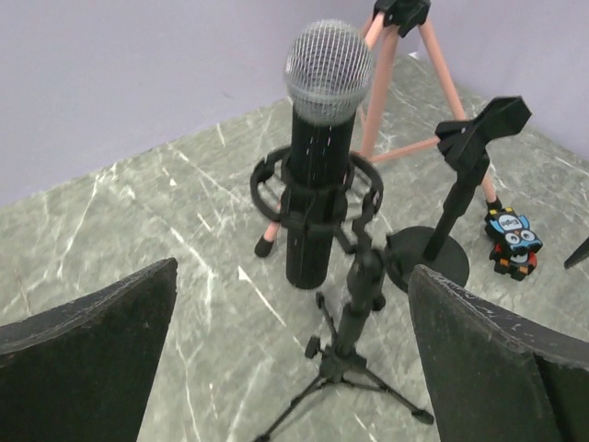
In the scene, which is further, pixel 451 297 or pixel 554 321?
pixel 554 321

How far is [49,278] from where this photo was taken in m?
0.48

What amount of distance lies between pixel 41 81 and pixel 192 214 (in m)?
0.24

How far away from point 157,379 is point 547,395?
41.7cm

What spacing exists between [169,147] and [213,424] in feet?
1.39

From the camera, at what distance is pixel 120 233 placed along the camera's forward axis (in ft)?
1.74

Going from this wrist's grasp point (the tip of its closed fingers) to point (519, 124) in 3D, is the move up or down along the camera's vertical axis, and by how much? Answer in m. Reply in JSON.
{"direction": "up", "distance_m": 0.102}

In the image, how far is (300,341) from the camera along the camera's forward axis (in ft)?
1.45

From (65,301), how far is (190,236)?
16.1 cm

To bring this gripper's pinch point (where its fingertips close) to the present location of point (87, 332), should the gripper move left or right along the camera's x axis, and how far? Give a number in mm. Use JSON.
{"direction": "left", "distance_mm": 46}

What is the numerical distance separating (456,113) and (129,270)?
0.45 meters

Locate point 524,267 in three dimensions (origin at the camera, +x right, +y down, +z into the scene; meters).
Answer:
(0.293, 0.059, 0.493)

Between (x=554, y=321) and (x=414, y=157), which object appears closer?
(x=554, y=321)

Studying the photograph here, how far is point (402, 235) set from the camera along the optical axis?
1.733 ft

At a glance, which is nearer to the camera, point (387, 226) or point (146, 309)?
point (146, 309)

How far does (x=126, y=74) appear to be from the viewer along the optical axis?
0.55 meters

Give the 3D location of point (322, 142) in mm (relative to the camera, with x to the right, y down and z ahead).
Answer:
(17, -47, 240)

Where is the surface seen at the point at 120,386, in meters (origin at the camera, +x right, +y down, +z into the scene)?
(-0.046, 0.044, 0.106)

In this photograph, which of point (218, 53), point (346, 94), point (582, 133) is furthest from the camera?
point (582, 133)

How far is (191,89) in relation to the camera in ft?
2.06

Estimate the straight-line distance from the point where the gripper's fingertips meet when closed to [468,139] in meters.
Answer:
0.26

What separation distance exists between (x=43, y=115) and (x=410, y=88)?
630 mm

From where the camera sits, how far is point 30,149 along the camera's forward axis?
1.763ft

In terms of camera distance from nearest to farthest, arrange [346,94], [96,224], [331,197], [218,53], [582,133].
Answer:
1. [346,94]
2. [331,197]
3. [96,224]
4. [218,53]
5. [582,133]

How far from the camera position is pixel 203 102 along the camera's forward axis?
65.4cm

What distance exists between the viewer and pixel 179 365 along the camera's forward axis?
0.42m

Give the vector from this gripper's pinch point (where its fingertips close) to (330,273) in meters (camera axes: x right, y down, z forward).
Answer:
(0.047, 0.047, 0.353)
